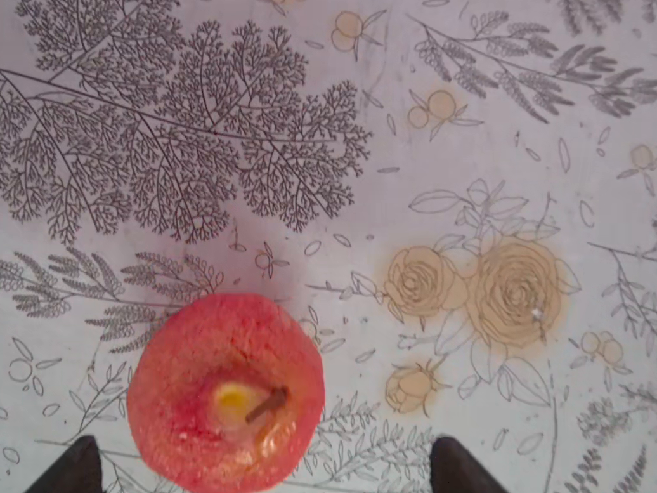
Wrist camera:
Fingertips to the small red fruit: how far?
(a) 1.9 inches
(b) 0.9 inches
b
